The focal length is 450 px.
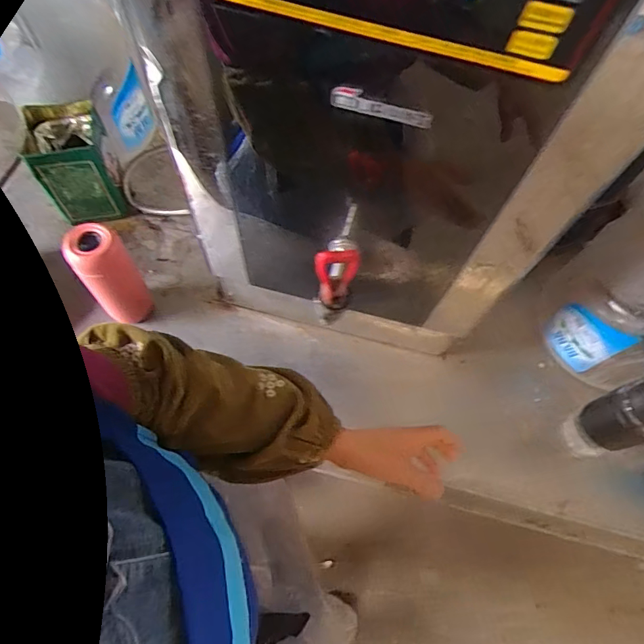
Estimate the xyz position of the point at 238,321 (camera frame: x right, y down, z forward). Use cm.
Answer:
(-13.7, -0.2, 74.2)

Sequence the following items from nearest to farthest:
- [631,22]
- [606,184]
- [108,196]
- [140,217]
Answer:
[631,22]
[606,184]
[108,196]
[140,217]

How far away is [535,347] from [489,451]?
0.192 metres

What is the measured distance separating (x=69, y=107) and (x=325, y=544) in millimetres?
1198

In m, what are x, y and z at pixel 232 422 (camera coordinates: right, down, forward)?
(-0.085, 0.096, 0.429)

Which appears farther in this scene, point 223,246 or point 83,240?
point 223,246

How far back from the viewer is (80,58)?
708 mm

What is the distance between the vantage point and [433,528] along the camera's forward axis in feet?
4.307

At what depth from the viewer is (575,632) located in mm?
1254

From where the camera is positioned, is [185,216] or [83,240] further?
[185,216]

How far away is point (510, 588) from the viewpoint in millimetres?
1264

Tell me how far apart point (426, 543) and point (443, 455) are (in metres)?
0.929

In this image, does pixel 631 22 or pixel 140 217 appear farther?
pixel 140 217

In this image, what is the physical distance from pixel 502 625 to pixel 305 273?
3.743 feet

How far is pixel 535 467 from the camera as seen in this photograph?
747 mm

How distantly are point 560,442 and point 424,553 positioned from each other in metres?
0.763

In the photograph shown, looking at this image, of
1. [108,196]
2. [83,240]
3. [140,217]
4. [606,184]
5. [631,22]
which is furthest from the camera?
[140,217]

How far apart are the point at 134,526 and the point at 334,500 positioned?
112.1 centimetres

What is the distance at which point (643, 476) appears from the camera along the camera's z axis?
705 mm

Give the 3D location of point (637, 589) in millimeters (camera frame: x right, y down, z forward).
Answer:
(947, 805, 1350)

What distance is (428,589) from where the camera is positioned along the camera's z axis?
4.211 feet

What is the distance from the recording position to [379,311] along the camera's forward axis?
0.642m

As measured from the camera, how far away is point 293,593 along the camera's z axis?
0.647m
